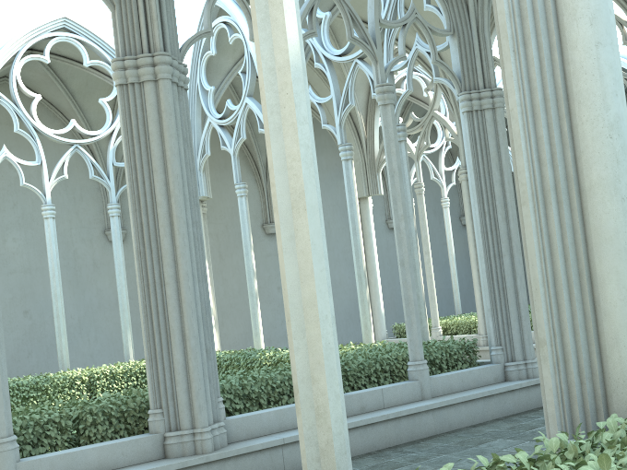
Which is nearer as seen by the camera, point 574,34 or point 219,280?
point 574,34

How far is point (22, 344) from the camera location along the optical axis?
19.2 m

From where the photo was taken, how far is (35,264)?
19.7 m

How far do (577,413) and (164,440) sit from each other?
4629 millimetres

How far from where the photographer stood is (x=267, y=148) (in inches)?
121

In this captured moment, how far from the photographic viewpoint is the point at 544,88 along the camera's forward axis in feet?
12.8

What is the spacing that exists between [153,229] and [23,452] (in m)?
2.25

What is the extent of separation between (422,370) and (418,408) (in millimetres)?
637

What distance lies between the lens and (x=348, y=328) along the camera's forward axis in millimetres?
24627

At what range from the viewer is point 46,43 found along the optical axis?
17.8 m

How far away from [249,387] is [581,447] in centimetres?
561

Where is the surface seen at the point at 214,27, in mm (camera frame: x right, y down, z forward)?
(-1901, -4006, 16088)

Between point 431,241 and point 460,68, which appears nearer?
point 460,68

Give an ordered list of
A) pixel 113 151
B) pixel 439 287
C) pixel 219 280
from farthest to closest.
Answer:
1. pixel 439 287
2. pixel 219 280
3. pixel 113 151

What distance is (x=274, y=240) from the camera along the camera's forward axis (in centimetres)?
2355

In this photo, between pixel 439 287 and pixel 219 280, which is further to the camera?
pixel 439 287

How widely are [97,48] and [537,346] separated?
565 inches

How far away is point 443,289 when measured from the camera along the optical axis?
27.1m

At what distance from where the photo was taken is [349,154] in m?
12.9

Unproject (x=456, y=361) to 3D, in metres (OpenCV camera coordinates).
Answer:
(1.86, 1.64, 10.45)

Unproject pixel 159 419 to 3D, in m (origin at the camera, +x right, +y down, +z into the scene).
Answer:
(-1.40, 1.68, 7.46)

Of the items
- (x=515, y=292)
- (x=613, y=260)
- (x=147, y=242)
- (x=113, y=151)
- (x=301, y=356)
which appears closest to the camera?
(x=301, y=356)

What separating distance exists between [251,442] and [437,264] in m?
20.0
